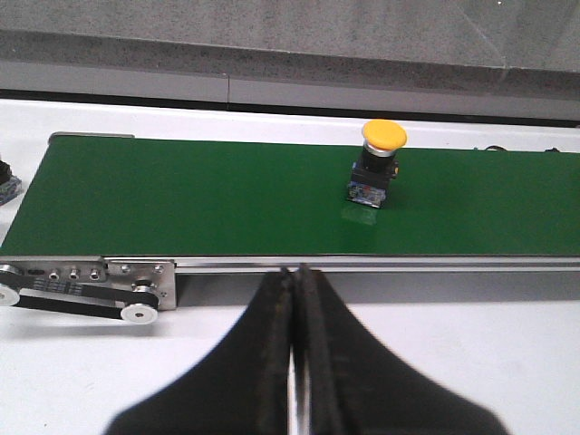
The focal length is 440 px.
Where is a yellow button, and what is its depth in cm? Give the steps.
Location: (385, 135)
Opposite edges: (362, 131), (406, 138)
Span in pixels = √((406 - 362)² + (138 - 131)²) = 45 px
Physical span ≈ 3.6 cm
Depth = focal length · physical span / span in pixels = 440 · 3.6 / 45 = 35.2 cm
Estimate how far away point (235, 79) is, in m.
0.591
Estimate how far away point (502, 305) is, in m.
0.431
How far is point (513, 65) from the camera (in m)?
0.602
